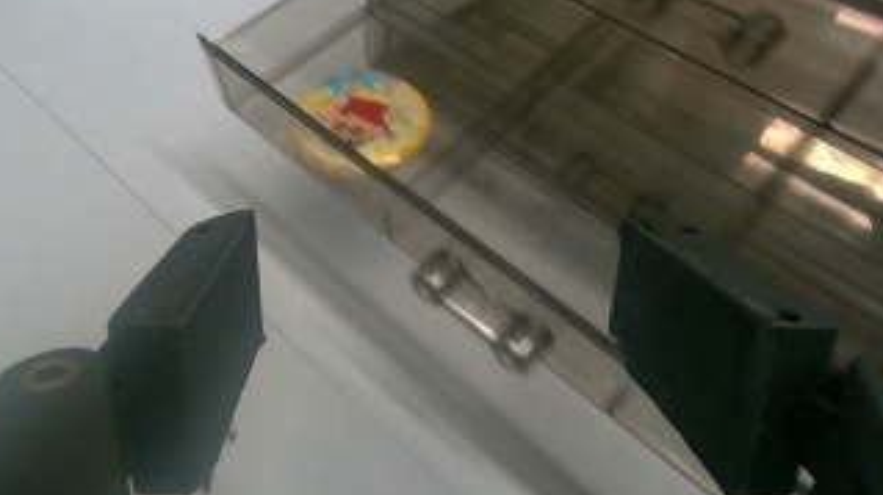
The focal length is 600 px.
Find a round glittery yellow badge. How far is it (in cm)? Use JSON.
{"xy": [366, 103], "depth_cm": 19.1}
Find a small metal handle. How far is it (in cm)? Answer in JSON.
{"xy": [516, 335], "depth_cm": 13.6}
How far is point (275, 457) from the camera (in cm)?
16.5
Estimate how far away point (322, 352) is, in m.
0.183
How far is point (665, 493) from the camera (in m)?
0.160
